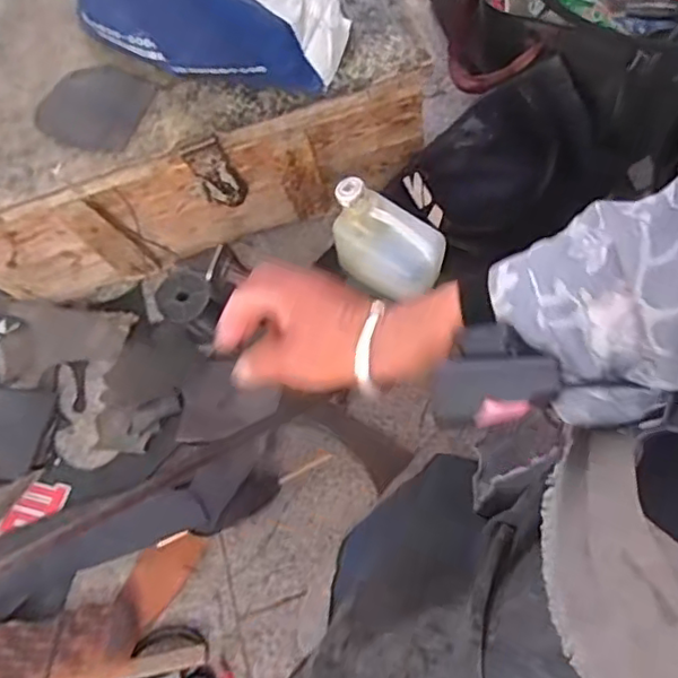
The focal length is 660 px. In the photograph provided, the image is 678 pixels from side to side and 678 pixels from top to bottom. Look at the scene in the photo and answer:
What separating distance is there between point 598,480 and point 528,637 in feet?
0.263

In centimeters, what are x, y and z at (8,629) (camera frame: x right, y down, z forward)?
(-29.2, 25.5, 70.6)

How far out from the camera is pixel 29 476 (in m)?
0.745

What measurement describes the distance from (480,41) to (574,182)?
197 millimetres

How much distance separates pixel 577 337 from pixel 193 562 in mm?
508

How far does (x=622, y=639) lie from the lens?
0.289 m

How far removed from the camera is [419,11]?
0.888 meters

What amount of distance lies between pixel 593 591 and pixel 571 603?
0.012 metres

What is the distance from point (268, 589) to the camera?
70.9 cm

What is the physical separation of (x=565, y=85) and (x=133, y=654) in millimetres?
700

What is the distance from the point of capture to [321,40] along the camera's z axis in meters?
0.582

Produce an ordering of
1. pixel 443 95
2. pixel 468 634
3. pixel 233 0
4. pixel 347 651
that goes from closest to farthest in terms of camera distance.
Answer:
pixel 468 634 → pixel 347 651 → pixel 233 0 → pixel 443 95

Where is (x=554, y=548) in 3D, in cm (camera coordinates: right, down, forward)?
(10.7, 10.0, 33.0)

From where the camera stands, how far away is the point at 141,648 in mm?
698

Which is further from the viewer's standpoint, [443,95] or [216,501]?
[443,95]

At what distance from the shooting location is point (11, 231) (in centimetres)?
66.0

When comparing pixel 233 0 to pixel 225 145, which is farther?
pixel 225 145

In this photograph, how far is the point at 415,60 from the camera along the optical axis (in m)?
0.617

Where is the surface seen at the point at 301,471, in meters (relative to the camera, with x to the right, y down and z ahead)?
(-0.033, 0.131, 0.730)

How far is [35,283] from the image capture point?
0.755m

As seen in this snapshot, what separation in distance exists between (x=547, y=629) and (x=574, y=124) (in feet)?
1.797

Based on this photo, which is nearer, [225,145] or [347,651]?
[347,651]

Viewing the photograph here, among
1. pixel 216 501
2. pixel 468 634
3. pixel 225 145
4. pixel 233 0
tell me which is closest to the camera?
pixel 468 634
